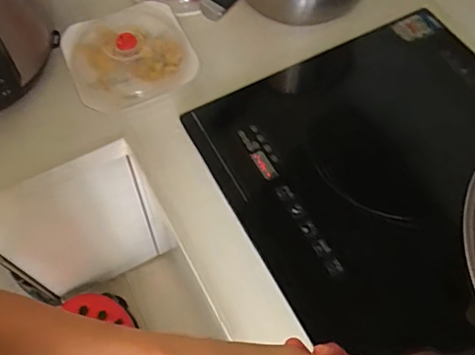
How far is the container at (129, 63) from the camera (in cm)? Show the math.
Edge pixels: (72, 78), (188, 38)
Physical span ≈ 18.0 cm
Apparent span = √((188 − 72)² + (78 − 38)²) = 123 px
Focal length ≈ 460 px
Depth = focal length × physical span / apparent span = 460 × 18.0 / 123 = 67.3 cm
